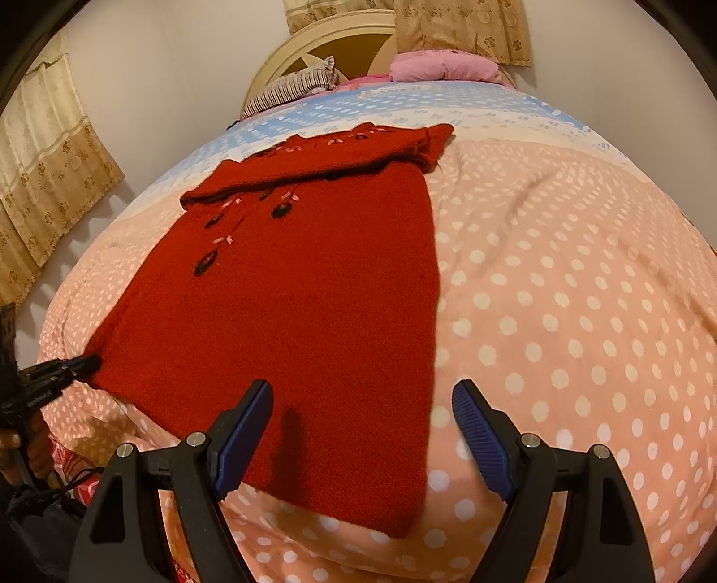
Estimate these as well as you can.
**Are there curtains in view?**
yes, patterned ones

**Estimate how far the red knitted sweater at <304, 314> lies from the bed cover at <559, 292> in the physical scene. [centimeters] Leave out the unit.**
14.9

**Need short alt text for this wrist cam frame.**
A two-fingered gripper faces a partly folded red knit garment on a polka-dot bed.

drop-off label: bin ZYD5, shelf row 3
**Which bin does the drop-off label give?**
The label says bin ZYD5.

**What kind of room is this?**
a bedroom

